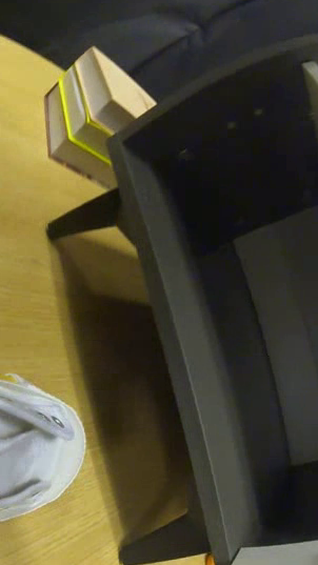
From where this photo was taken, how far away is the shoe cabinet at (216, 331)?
Approx. 273 millimeters.
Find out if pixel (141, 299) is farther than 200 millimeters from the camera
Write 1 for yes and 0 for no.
1
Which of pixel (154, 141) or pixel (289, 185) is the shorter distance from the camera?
Pixel (154, 141).
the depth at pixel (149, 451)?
Approx. 315 millimeters.
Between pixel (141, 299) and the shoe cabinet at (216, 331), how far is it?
Approx. 162 millimeters.
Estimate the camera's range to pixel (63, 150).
Approx. 378 millimeters.
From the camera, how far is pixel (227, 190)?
Approx. 350 millimeters.
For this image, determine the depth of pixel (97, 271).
Approx. 360 millimeters.
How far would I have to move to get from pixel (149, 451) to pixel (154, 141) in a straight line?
Approx. 287 millimeters.
